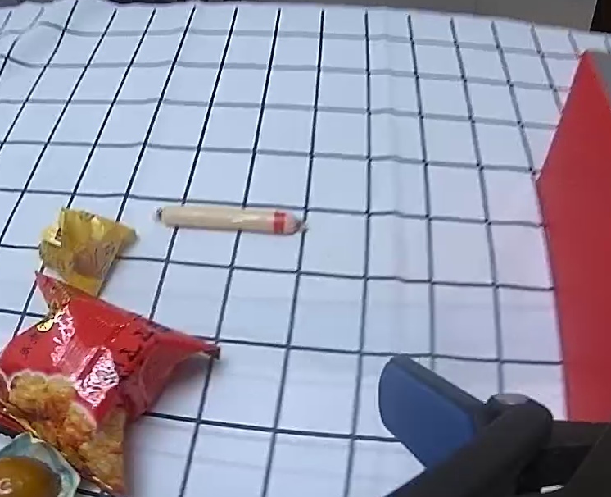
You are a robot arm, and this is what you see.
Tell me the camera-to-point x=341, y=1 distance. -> 1.219m
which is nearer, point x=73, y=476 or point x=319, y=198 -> point x=73, y=476
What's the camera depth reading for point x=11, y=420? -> 0.264m
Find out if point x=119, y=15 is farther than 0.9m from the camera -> no
